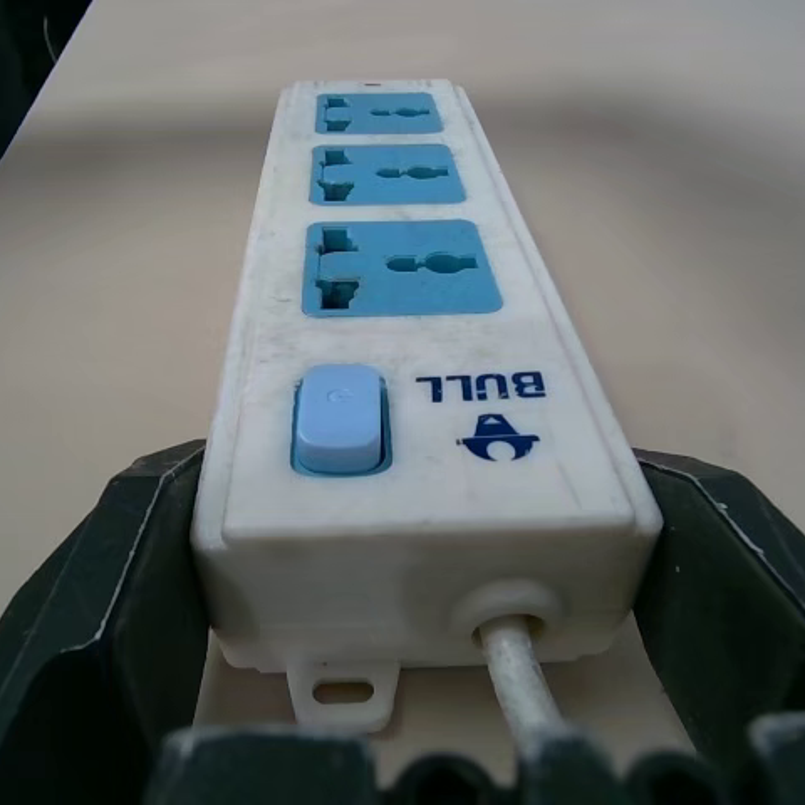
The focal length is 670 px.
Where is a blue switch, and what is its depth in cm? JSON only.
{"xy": [339, 428], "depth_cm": 7.7}
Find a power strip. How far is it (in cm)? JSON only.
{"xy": [421, 473], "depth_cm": 7.8}
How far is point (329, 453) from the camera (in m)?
0.076
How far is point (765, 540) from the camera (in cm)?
6.5
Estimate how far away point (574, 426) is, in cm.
8.3
